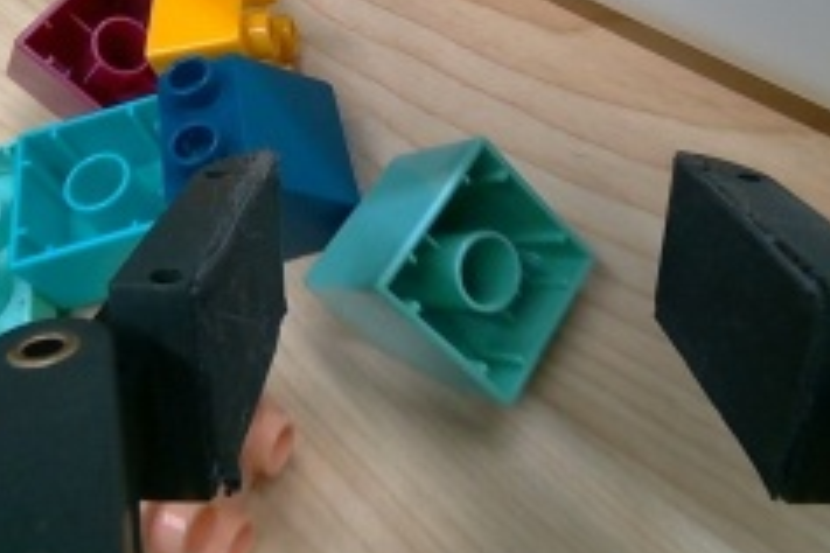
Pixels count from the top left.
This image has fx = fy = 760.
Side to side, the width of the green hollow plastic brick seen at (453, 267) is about 40 mm.
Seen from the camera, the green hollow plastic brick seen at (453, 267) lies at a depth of 120 mm.
